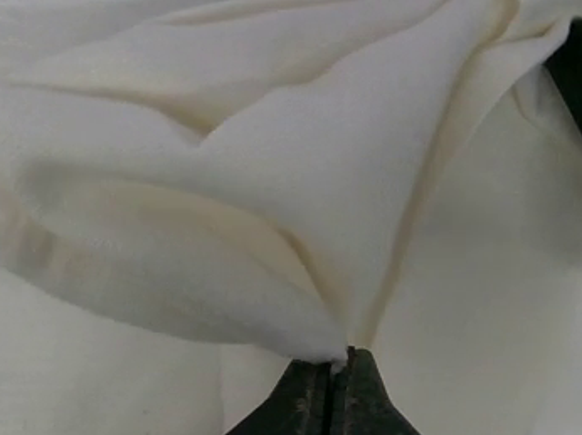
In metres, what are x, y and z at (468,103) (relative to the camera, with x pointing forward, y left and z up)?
(0.167, -0.045, 0.029)

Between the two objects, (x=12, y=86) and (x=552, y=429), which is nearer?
(x=12, y=86)

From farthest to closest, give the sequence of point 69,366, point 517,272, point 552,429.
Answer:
point 552,429 > point 517,272 > point 69,366

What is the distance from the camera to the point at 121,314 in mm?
176

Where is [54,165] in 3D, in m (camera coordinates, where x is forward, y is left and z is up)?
(0.154, 0.052, 0.011)

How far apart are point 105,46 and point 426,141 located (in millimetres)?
77

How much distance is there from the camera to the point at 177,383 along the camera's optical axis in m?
0.190

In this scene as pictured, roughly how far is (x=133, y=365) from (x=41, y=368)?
0.077 feet

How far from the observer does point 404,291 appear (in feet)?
0.644

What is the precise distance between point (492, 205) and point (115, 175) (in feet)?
0.345

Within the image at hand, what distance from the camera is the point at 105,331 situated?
0.179 metres

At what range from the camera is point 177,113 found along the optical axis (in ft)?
0.520

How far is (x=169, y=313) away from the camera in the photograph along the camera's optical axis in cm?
17.4

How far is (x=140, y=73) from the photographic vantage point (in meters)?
0.153

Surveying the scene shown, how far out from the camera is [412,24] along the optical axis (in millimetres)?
162

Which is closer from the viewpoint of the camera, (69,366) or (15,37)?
(15,37)

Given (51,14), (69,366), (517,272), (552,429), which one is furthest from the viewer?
(552,429)

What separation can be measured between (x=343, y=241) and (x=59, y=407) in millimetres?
92

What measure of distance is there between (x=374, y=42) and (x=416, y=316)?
8.5 cm

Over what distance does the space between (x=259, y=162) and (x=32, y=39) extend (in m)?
0.053

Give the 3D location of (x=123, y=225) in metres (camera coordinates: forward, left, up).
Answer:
(0.160, 0.039, -0.002)

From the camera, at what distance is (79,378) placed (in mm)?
182
